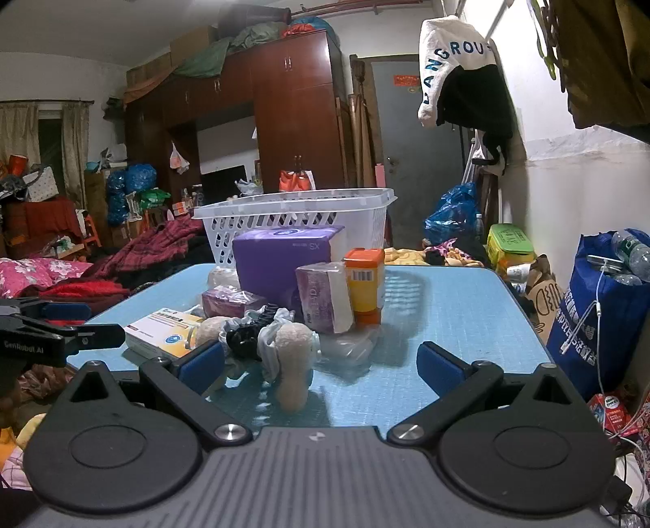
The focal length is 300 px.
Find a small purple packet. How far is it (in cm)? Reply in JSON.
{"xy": [323, 299], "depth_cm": 26.3}
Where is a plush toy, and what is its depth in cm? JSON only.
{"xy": [293, 358], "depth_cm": 18.5}
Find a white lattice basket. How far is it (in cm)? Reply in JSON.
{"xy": [301, 219], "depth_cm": 35.7}
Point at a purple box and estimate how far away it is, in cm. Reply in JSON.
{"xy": [280, 258], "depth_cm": 31.0}
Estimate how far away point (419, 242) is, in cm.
273.4
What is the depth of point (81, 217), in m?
2.645
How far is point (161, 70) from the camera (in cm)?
257.0
